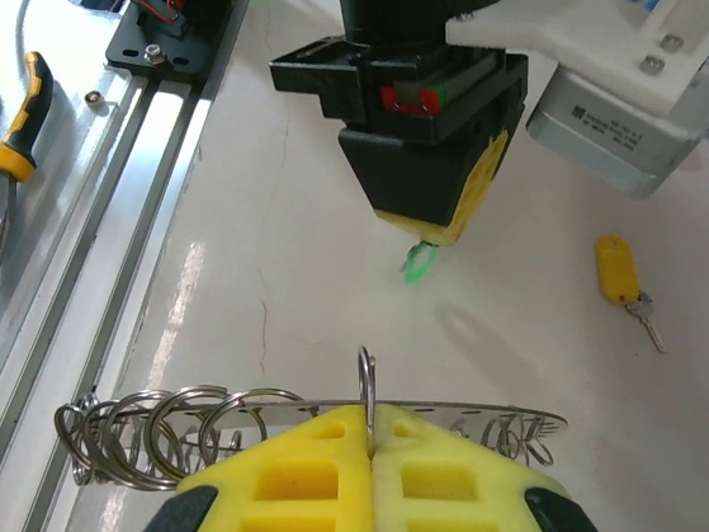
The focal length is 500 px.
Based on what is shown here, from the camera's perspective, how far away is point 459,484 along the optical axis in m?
0.072

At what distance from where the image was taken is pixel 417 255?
0.298 m

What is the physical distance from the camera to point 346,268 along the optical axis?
0.294 m

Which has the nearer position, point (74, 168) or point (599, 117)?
point (599, 117)

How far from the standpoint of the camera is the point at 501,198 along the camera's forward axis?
1.057 ft

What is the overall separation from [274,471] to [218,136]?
11.38 inches

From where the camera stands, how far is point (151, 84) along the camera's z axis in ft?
1.120

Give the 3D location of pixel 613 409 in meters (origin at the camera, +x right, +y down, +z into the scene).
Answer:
(0.142, 0.079, 0.271)

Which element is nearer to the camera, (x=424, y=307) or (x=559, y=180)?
(x=424, y=307)

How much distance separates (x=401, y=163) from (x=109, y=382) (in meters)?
0.188

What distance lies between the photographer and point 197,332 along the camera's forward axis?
0.272 metres

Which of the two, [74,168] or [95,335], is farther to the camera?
[74,168]

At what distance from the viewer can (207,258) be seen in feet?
0.951

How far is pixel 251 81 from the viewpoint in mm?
347

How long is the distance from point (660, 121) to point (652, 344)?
0.205m

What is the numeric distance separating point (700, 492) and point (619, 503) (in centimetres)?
4.6

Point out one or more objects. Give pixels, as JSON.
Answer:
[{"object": "keyring", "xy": [234, 404]}]

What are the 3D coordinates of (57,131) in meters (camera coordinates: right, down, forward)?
(-0.189, -0.086, 0.317)
